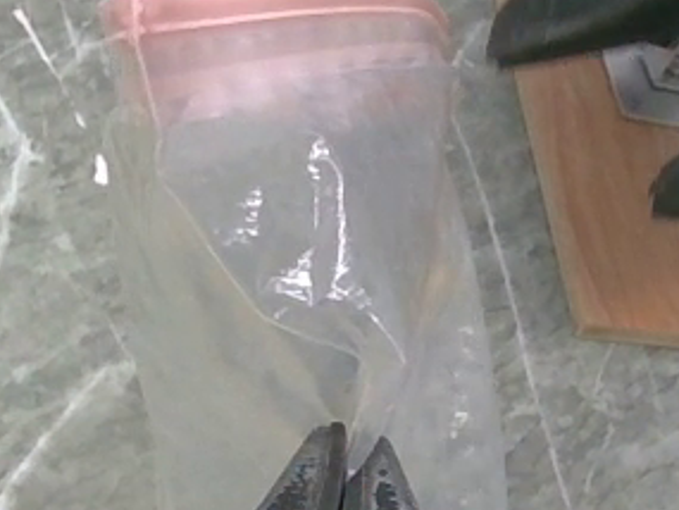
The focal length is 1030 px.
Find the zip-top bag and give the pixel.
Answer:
(308,232)

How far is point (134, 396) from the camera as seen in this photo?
45.3cm

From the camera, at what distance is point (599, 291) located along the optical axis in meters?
0.56

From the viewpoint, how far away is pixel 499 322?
540 mm

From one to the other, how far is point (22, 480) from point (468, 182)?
0.30 m

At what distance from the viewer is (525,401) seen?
51.2cm

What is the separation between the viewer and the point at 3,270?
475 millimetres

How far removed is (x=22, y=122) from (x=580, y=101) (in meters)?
0.34

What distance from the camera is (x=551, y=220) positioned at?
590 millimetres

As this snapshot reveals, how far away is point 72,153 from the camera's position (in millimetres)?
530

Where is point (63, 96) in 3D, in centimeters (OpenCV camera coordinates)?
(-14.3, -8.2, 55.3)

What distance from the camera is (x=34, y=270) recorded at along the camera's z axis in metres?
0.48

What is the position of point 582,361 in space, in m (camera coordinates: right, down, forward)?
(0.130, 0.057, 0.540)
